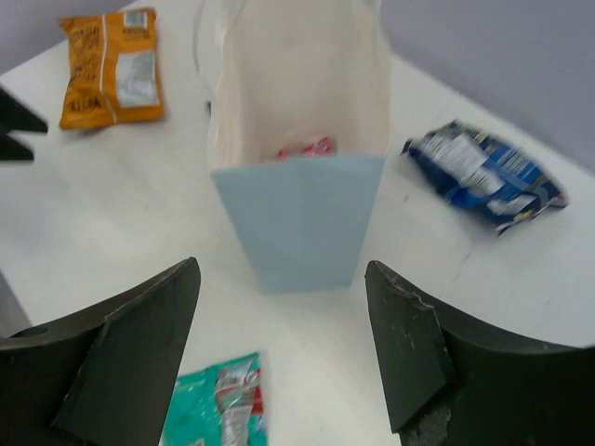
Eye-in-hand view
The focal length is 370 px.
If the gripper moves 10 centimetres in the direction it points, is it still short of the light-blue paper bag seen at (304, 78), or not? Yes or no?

yes

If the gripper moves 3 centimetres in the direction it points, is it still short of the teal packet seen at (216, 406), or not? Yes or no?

no

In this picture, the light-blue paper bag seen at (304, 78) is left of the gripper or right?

right

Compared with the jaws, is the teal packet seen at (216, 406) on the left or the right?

left

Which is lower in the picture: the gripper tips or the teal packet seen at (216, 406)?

the teal packet seen at (216, 406)

